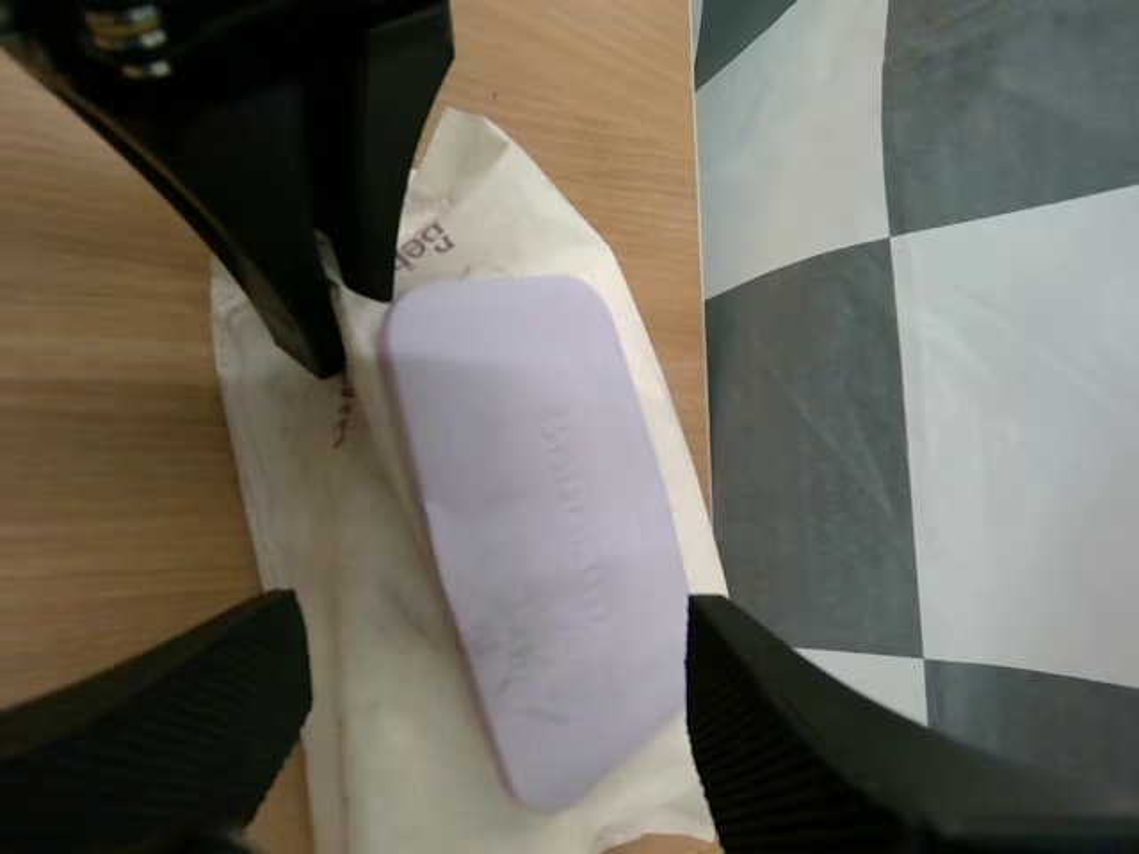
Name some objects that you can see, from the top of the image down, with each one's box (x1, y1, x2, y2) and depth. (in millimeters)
- white paper bag: [212, 112, 726, 854], 140 mm
- purple soap bar: [381, 278, 687, 811], 150 mm

